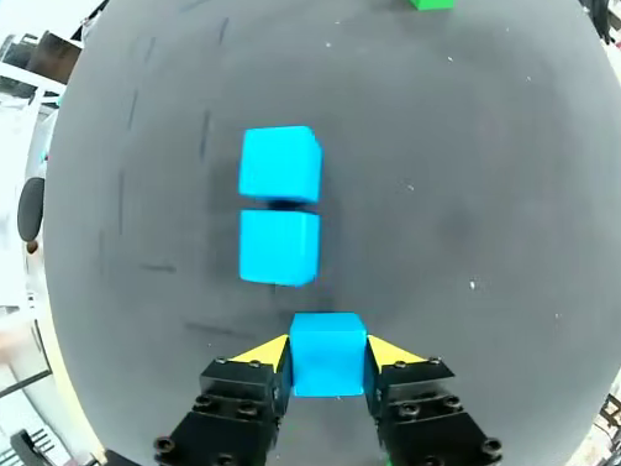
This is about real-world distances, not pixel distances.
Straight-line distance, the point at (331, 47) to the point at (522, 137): 12.9cm.
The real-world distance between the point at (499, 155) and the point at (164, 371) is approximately 27.0cm.
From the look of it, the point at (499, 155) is 11.3cm from the camera.
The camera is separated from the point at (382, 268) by 12.8cm.
